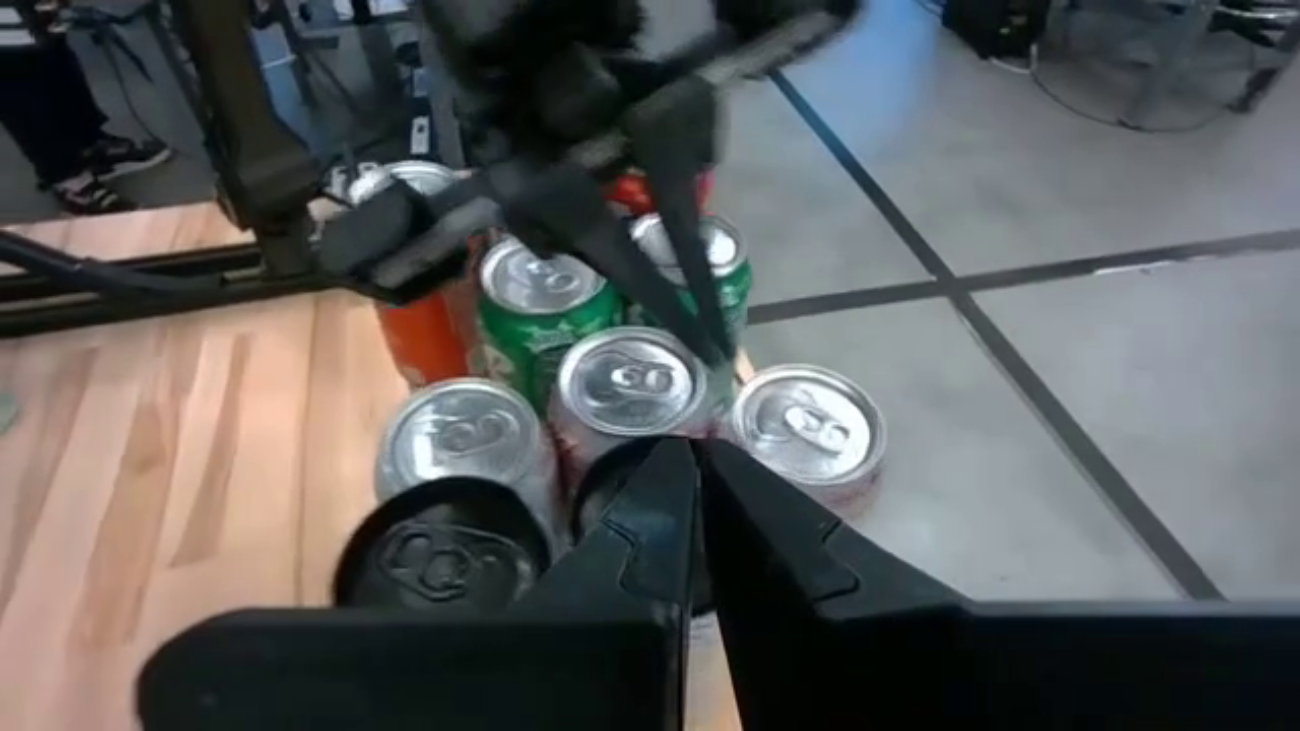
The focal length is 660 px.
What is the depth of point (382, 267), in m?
0.21
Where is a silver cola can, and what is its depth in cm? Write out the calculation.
Position in the image: (468, 433)
Opposite edges: (388, 427), (558, 475)
Span in pixels = √((558 - 388)² + (475 - 427)²) = 177 px
Physical span ≈ 6.2 cm
Distance from the camera = focal length · physical span / span in pixels = 660 · 6.2 / 177 = 23.1 cm
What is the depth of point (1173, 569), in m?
1.40
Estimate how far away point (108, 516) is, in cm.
49.2
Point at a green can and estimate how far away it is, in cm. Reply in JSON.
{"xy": [549, 303], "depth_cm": 27.7}
